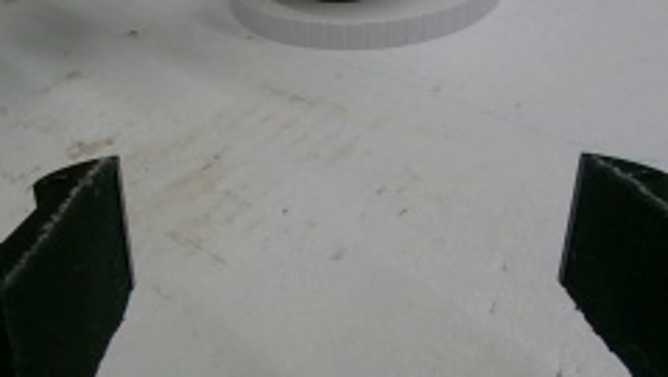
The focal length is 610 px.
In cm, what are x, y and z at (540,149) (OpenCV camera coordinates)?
(8.4, -1.6, 25.4)

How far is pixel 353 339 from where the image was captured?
18.6 centimetres

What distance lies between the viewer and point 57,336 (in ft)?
0.263

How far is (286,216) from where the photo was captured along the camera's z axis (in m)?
0.231

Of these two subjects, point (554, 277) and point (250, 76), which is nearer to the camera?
point (554, 277)

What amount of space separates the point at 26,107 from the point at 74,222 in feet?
0.819

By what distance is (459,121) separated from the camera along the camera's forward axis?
27.2cm

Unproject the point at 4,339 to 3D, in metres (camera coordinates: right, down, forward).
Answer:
(-0.039, 0.018, 0.069)

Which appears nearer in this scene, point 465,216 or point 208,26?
point 465,216

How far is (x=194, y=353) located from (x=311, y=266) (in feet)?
0.165

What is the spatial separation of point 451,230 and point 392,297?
38 mm

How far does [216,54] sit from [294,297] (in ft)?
0.593

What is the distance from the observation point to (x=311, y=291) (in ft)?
0.660

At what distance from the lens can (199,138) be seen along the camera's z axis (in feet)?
0.894

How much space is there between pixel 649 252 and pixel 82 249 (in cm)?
8.4

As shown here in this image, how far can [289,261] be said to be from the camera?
0.698 ft

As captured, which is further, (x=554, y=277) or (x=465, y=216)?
(x=465, y=216)

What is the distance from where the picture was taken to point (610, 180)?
0.327 ft

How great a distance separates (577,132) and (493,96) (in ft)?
0.139

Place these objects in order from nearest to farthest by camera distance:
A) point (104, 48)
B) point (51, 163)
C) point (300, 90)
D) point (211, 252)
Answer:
point (211, 252) → point (51, 163) → point (300, 90) → point (104, 48)

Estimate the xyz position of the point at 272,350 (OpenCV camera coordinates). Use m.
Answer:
(-0.019, 0.050, 0.184)

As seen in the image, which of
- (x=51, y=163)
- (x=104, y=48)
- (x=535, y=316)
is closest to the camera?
(x=535, y=316)

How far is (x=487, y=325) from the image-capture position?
0.188 m
